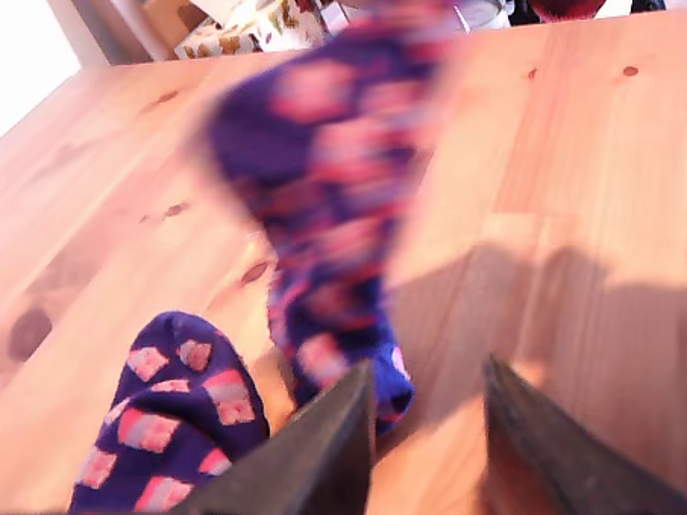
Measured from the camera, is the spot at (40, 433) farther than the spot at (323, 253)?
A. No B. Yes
B
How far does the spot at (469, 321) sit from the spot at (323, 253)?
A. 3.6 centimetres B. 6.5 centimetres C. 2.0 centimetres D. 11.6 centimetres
D
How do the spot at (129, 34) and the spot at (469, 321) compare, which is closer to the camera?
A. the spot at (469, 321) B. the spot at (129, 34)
A
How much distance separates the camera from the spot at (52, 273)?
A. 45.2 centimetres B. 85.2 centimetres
A
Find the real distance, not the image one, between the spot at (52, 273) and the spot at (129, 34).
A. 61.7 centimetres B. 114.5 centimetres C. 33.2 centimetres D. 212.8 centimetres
C
